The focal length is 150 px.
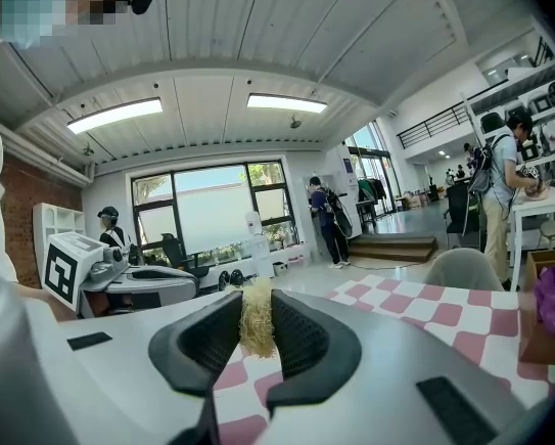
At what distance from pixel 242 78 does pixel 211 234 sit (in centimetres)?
284.5

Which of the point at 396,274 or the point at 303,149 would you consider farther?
the point at 303,149

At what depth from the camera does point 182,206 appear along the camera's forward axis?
2900 mm

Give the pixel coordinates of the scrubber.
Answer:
[261, 322]

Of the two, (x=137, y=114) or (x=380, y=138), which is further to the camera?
(x=380, y=138)

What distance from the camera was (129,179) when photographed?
231.6cm

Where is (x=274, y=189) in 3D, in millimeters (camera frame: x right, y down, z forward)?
(-69, -809, 3769)

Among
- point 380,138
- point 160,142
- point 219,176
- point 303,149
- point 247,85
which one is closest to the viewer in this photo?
point 247,85

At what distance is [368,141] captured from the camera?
4.926m

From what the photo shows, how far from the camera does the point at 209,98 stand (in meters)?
1.635

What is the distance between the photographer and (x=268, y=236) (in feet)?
11.897

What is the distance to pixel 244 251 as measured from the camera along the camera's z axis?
3.355 m

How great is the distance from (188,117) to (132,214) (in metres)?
2.272

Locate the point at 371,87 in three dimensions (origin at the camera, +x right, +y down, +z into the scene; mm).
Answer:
(1697, -2266, 1945)

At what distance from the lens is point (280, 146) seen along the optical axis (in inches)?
136.85

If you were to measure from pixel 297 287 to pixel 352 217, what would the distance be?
209.8cm

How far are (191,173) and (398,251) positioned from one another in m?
4.300

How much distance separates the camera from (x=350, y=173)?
14.255 feet
